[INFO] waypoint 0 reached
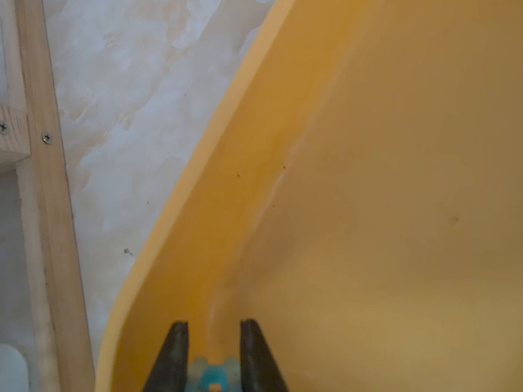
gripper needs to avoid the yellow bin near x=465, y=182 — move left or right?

left

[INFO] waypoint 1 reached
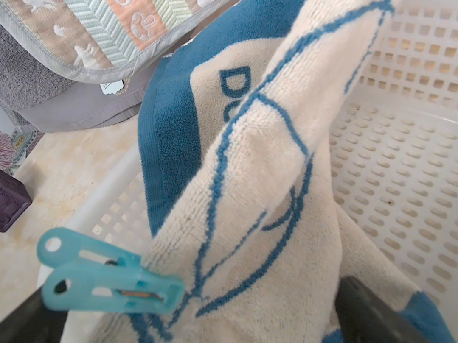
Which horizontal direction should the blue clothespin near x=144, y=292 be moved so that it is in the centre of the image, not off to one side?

right

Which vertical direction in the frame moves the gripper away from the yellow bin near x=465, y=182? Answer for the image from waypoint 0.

down

